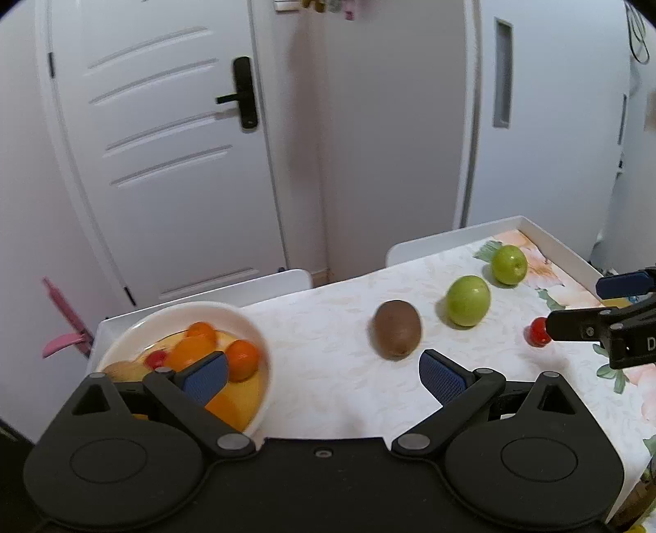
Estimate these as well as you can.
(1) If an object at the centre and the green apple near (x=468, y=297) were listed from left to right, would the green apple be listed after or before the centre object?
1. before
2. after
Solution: 2
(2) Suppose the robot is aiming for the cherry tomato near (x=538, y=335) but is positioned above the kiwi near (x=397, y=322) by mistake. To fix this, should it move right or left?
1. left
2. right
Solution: 2
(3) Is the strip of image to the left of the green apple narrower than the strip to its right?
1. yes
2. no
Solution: 2
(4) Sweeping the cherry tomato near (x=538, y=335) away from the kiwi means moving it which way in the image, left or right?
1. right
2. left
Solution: 1
